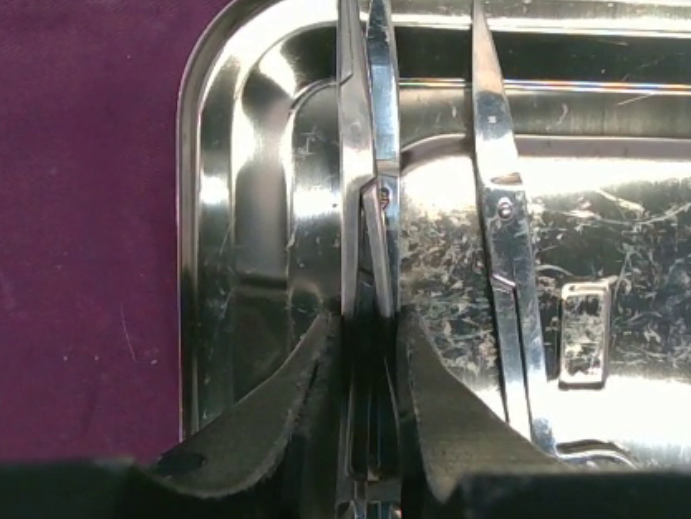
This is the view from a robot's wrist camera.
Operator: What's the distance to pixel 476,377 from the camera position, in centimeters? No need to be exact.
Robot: 15
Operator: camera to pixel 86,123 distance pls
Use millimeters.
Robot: 148
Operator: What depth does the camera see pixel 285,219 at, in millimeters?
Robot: 147
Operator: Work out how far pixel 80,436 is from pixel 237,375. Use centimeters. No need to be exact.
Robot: 4
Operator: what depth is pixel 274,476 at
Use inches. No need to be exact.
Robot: 3
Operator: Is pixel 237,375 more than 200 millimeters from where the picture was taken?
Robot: No
